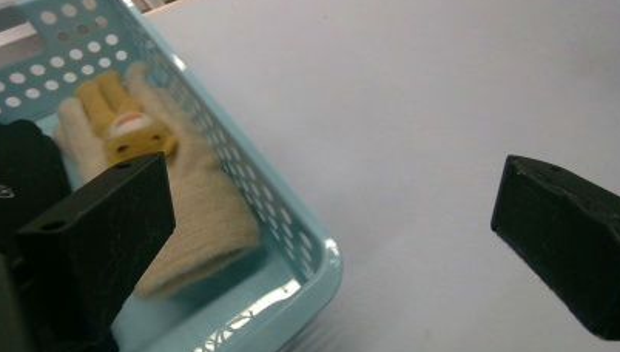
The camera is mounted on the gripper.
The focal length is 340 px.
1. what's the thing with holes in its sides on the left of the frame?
It's a light blue plastic basket.
2. Checking: how far is the dark cloth seen at (16,159) from my camera right now?
Around 8.6 inches
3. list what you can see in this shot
A light blue plastic basket, a beige knitted item with a yellow animal face, a dark fabric item, a pale tabletop and two black gripper fingers.
4. what depth is the point seen at (187,207) at
Around 7.3 inches
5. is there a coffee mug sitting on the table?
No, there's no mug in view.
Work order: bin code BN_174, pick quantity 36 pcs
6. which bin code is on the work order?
BN_174
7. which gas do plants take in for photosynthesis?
Carbon dioxide
